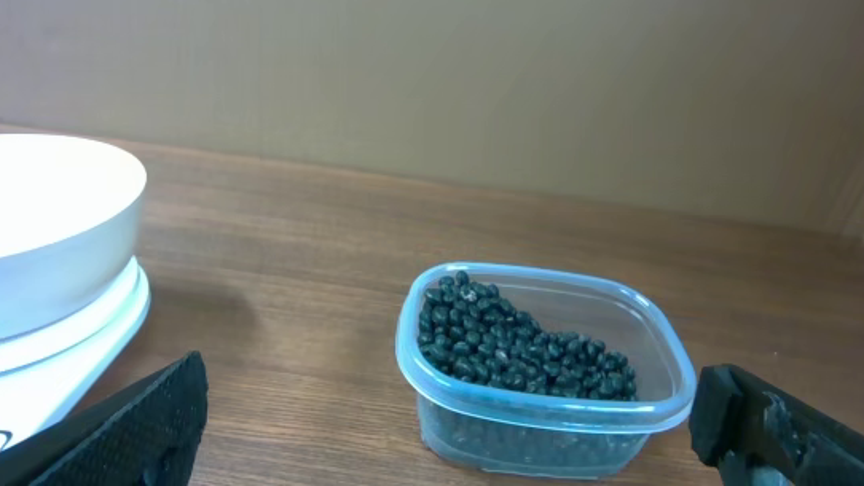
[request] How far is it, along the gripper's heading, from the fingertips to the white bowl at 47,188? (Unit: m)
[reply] 0.253 m
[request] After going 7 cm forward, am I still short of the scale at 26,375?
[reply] Yes
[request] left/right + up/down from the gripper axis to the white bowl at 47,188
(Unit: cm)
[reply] 28.9 cm left / 7.1 cm down
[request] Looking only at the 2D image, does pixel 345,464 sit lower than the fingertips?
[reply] Yes
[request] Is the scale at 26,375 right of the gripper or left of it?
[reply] Left
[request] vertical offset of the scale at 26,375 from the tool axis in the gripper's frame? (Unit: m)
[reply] 0.128 m down
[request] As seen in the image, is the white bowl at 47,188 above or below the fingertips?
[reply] Above
